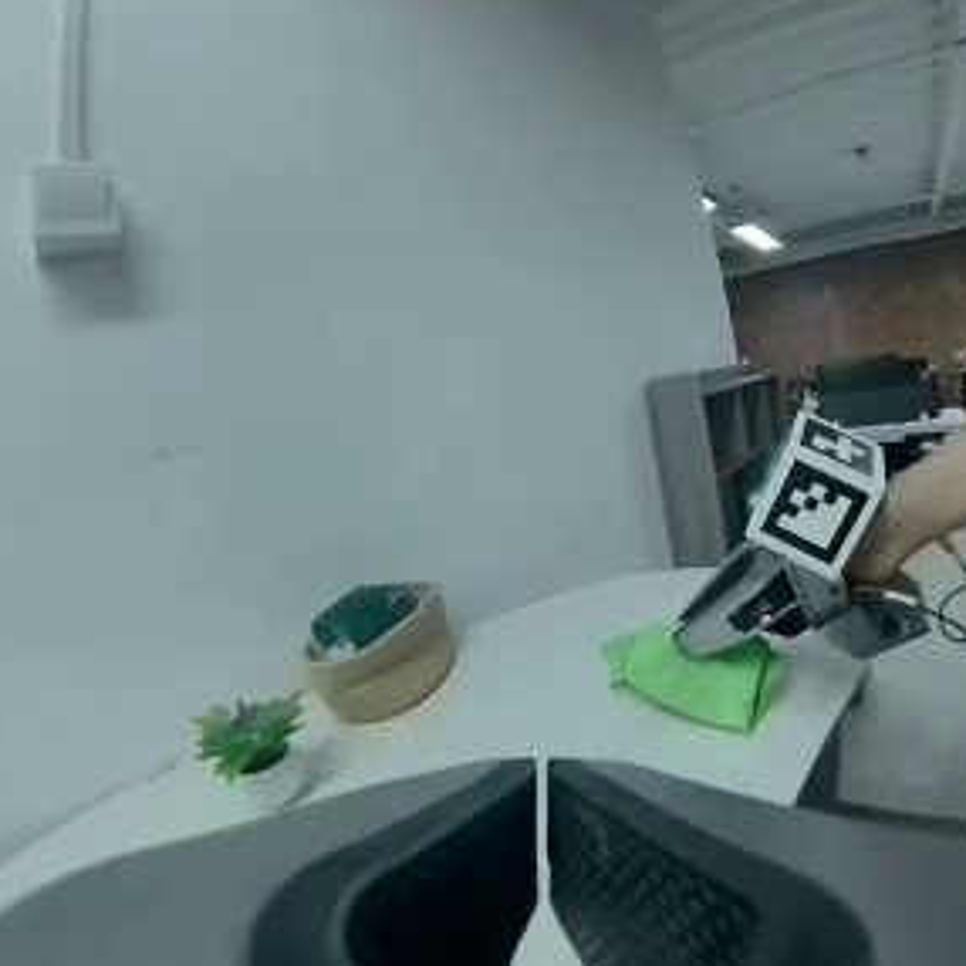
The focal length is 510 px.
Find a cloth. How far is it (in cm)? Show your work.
Position in the image: (687, 677)
Edges: (609, 667), (780, 692)
Size in the image = √((780 - 609)² + (692 - 667)²) = 173 px
True size ≈ 14.6 cm
Distance = focal length · true size / size in the image = 510 · 14.6 / 173 = 43.0 cm
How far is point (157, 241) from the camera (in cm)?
45.0
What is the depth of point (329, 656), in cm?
48.7
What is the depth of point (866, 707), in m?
1.618
